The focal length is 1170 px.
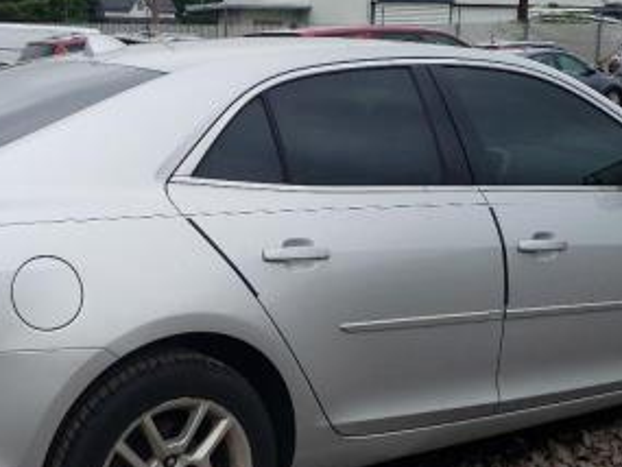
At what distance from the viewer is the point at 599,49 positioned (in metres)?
37.3

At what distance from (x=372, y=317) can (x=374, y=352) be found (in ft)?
0.36

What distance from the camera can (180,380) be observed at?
2990 millimetres

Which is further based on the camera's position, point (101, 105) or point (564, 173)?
point (564, 173)

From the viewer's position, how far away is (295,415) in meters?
3.32

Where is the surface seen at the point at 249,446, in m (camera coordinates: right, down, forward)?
(-0.17, 0.58, 3.18)

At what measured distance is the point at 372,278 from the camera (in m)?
3.41

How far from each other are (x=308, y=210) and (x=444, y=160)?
2.10 feet

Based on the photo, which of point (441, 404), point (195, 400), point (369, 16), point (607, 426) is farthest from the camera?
point (369, 16)

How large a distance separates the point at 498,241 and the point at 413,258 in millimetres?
382

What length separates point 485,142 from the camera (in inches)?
155

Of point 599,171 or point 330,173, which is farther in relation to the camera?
point 599,171

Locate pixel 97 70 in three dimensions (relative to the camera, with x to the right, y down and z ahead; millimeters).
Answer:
(-665, -504, 3618)

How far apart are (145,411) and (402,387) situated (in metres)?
0.94

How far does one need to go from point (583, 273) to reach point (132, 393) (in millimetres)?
1783

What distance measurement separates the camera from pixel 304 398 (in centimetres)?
331

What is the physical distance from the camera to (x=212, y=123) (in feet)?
10.9

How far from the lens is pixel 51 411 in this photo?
9.12 feet

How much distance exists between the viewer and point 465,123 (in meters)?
3.91

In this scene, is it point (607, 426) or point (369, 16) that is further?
point (369, 16)

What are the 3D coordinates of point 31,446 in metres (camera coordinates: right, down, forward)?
(-0.68, 0.52, 2.78)

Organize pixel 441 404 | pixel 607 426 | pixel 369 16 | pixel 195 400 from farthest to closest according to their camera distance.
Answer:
pixel 369 16, pixel 607 426, pixel 441 404, pixel 195 400

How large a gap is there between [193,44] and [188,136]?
2.54 feet
